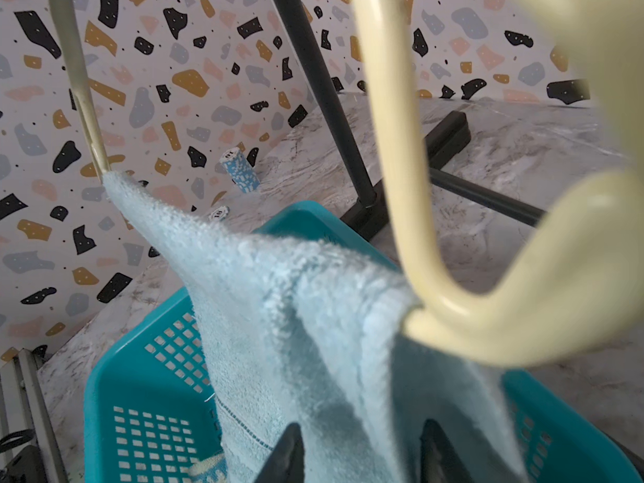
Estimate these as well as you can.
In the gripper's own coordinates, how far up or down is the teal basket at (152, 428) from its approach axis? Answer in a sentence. You'd move 0.195 metres down.
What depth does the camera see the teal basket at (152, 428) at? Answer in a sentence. The camera is 0.317 metres from the teal basket.
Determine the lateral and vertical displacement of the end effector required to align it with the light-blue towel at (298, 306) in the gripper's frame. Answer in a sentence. Shift 0.016 metres left and 0.037 metres up.
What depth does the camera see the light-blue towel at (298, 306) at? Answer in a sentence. The camera is 0.084 metres from the light-blue towel.
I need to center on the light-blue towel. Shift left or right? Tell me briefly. Confirmed: left.
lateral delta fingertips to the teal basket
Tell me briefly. From here, 0.192 metres left.
